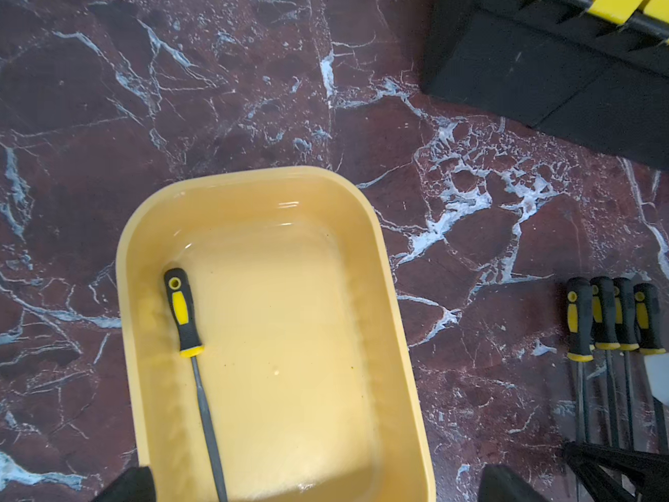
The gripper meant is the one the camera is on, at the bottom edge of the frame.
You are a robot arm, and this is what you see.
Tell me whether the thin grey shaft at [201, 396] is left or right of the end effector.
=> left
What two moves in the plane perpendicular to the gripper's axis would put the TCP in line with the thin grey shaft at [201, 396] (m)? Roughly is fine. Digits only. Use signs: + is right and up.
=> -0.08, -0.09
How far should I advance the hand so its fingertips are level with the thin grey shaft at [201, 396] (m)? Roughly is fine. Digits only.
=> 0.13
